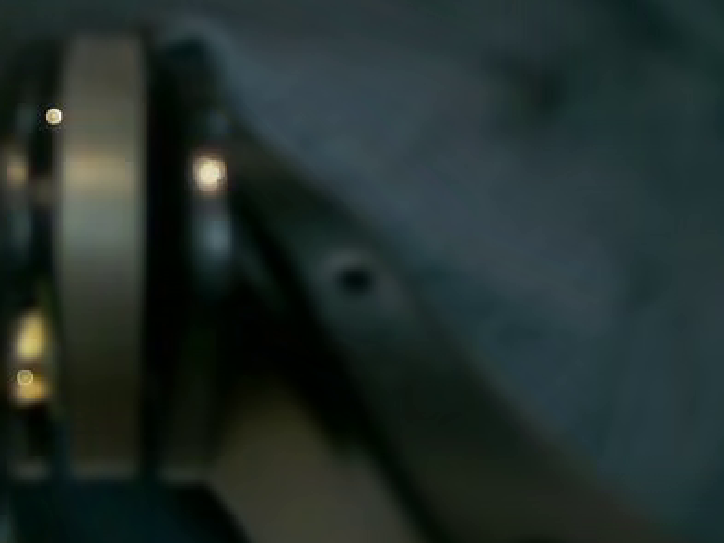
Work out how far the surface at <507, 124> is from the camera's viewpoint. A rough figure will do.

0.26 m.

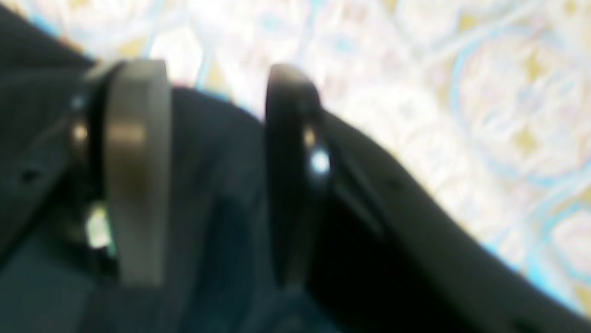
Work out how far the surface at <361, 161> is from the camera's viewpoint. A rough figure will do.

0.09 m.

